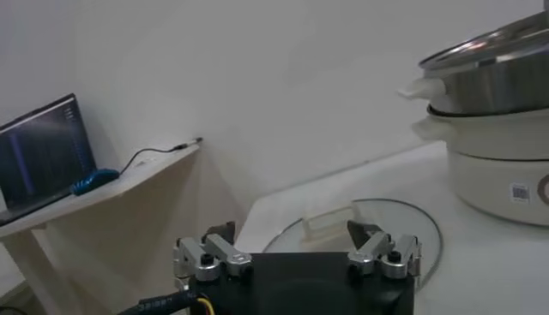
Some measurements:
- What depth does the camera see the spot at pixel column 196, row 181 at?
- 832 millimeters
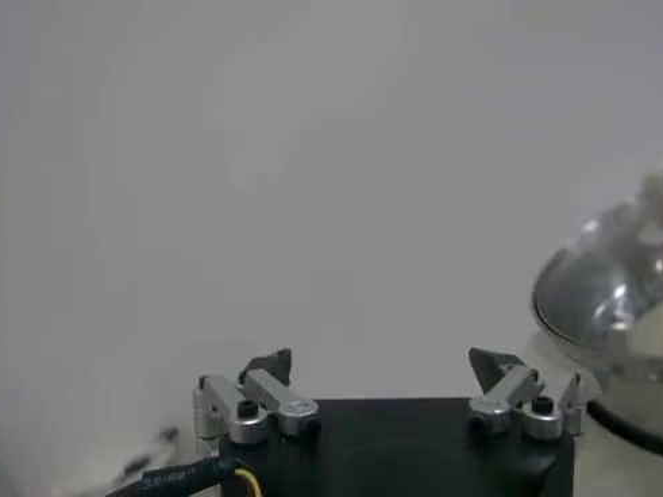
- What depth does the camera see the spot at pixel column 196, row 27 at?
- 587 millimeters
